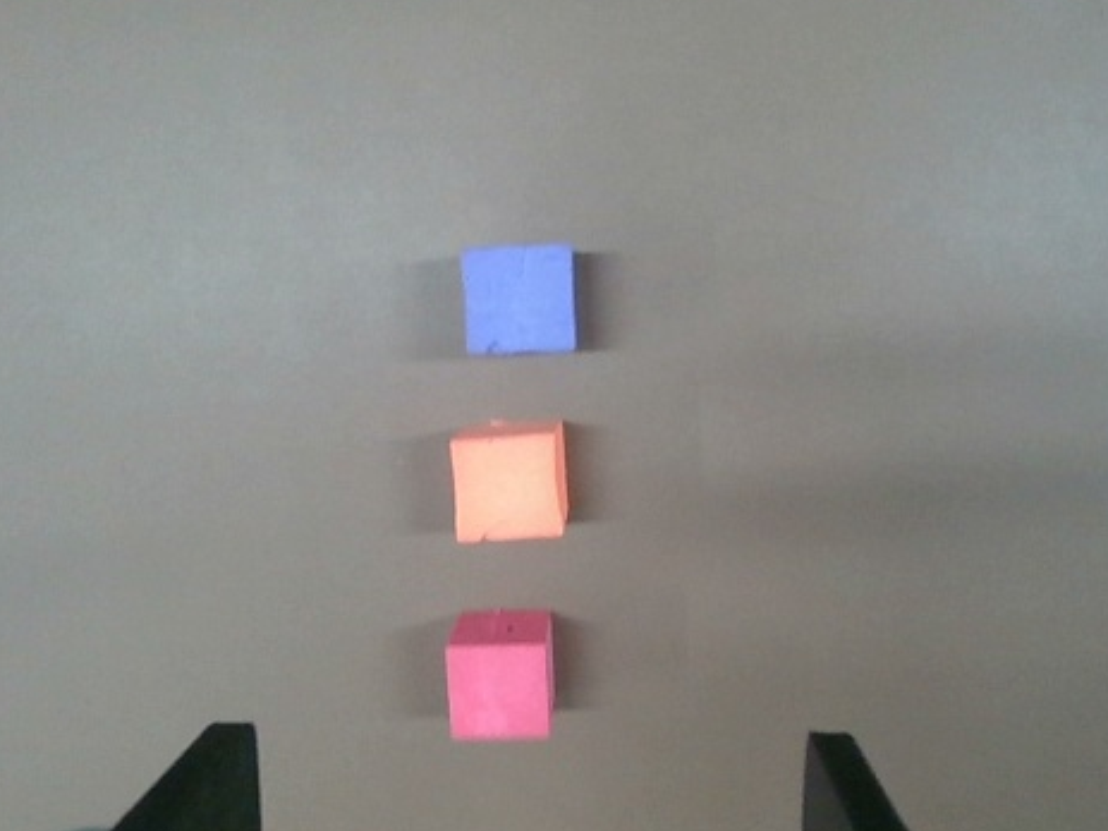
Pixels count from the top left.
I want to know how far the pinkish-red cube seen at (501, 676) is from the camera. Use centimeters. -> It's roughly 54.8 centimeters from the lens.
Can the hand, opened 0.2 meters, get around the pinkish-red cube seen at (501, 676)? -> yes
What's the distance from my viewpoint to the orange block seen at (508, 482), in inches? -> The orange block seen at (508, 482) sits about 20.9 inches away.
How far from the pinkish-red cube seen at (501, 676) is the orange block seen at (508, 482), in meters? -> ~0.117 meters
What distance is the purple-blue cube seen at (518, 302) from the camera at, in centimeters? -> I'd say 51.5 centimeters.
